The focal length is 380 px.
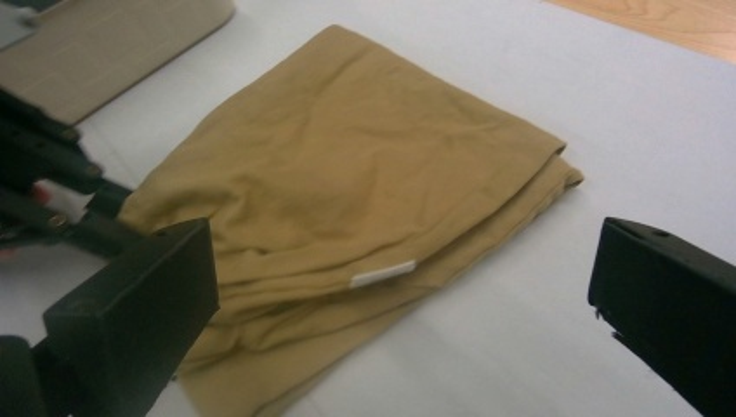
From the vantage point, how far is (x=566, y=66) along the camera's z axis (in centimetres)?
24.5

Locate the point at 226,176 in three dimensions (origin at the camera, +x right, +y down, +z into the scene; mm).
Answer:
(-67, -15, 180)

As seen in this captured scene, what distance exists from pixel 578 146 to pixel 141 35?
1.037 ft

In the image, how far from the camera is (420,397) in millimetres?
160

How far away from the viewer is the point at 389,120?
0.226 m

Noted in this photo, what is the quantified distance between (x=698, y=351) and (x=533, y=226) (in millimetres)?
126

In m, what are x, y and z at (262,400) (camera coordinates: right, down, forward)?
(-0.045, 0.082, 0.160)

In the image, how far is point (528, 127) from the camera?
0.677 ft

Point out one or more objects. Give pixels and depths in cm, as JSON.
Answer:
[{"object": "garment", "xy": [348, 209], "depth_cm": 19.2}, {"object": "small white label", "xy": [384, 275], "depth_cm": 15.8}]

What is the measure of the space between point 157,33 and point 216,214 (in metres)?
0.202

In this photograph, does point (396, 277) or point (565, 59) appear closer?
point (396, 277)

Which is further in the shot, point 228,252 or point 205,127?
point 205,127

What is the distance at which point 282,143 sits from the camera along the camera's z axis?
21.5 centimetres

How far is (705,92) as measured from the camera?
0.217 meters

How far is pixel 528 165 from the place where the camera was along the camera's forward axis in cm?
18.9

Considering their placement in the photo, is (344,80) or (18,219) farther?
(344,80)

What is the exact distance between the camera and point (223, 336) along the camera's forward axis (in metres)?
0.162

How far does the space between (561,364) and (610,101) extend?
0.522ft
